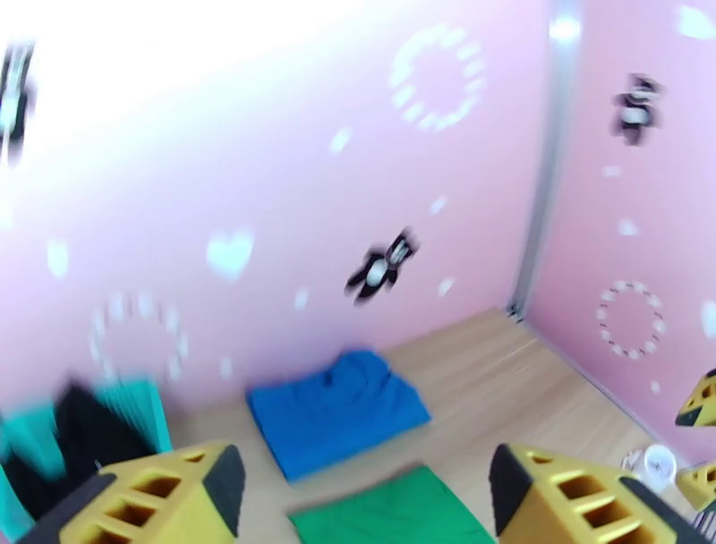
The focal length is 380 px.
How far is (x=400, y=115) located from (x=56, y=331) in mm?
618

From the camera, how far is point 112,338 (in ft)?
1.511

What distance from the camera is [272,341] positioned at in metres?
0.608

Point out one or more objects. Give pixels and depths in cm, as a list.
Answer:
- black garment (80, 430): 41.1 cm
- folded blue shirt (335, 412): 56.2 cm

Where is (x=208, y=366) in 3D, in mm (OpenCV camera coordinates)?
(-253, 142, 567)

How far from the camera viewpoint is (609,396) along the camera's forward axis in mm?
669

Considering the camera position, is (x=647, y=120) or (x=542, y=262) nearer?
(x=647, y=120)

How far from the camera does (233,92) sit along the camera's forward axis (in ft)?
1.321

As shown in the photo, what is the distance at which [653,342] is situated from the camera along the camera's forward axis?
57.0cm

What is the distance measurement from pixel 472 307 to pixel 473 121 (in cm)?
41.5

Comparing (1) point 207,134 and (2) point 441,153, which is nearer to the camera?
(1) point 207,134

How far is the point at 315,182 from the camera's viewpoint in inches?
20.40

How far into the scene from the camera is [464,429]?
22.48 inches

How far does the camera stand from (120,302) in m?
0.447

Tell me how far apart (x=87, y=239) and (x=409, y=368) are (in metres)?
0.589

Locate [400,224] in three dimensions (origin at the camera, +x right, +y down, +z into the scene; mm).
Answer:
(63, -92, 624)

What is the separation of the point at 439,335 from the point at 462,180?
1.063ft
